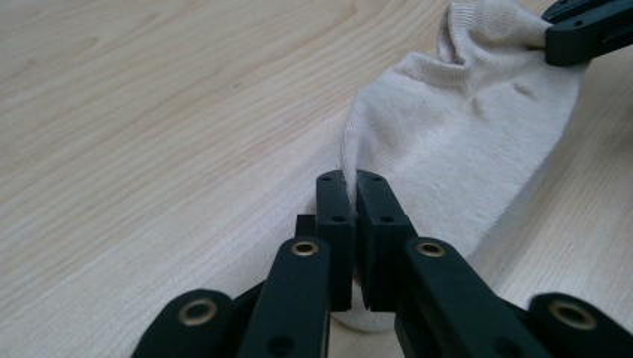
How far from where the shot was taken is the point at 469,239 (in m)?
0.099

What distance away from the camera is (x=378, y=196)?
90 mm

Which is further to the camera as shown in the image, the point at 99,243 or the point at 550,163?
the point at 550,163

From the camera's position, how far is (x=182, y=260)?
0.150m

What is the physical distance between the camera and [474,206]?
107mm

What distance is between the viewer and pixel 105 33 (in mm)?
246

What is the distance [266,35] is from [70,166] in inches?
6.30

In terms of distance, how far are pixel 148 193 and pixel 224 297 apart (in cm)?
13.0

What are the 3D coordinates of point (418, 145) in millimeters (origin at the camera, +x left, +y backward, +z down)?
(-44, -138, -15)

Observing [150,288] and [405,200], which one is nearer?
[405,200]

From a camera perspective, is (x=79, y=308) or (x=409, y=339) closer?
(x=409, y=339)

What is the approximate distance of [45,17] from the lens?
0.256 metres

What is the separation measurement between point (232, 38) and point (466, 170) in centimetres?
20.5

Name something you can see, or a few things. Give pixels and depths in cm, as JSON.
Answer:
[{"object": "sock", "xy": [462, 140], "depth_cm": 13.4}]

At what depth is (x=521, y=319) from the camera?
60 millimetres

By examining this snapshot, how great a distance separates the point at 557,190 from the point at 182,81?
23.8 centimetres

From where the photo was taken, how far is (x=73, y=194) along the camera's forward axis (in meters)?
0.168

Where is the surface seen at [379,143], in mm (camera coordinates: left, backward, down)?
(-26, -134, -15)
